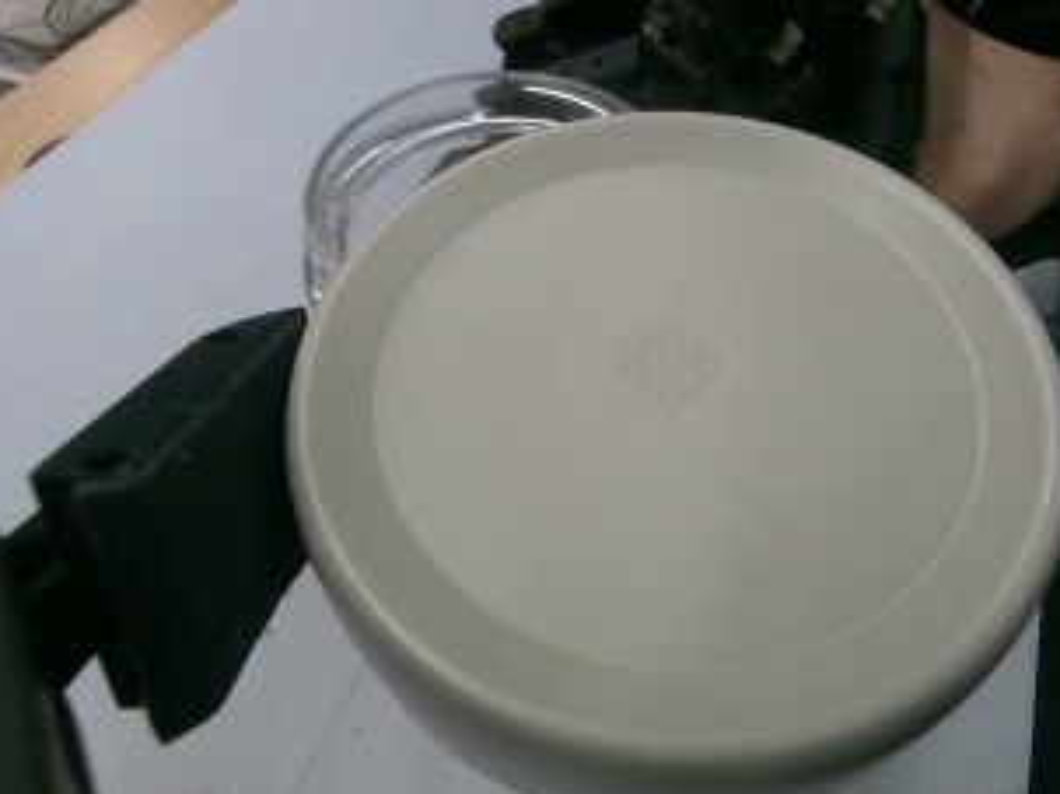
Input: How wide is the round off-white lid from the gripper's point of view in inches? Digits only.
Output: 3.0
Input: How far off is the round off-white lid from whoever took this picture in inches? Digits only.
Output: 3.0
